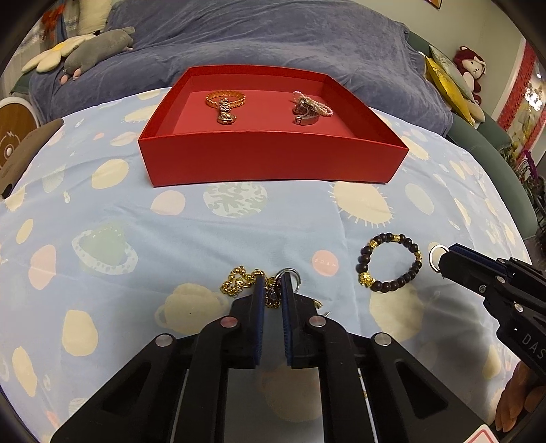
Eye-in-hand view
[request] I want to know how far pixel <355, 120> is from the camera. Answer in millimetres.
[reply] 247 mm
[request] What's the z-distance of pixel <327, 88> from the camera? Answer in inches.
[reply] 11.8 in
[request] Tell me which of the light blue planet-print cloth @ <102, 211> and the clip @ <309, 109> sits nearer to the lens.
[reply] the light blue planet-print cloth
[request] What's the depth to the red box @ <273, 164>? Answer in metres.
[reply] 0.165 m
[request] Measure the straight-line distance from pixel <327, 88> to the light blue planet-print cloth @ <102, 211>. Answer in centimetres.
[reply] 36.8 cm
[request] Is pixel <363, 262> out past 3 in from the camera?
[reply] yes
